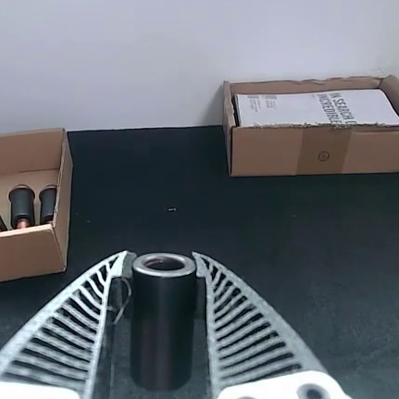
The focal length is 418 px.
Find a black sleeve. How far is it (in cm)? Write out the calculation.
Position in the image: (163, 322)
Endpoints: (131, 320), (194, 324)
Apparent size = sqrt((194 - 131)^2 + (324 - 320)^2) = 63 px
Physical size: about 1.9 cm
Depth = focal length * physical size / apparent size = 418 * 1.9 / 63 = 12.6 cm
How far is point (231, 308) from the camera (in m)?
0.107
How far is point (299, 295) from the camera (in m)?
0.281
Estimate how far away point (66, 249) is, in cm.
33.0
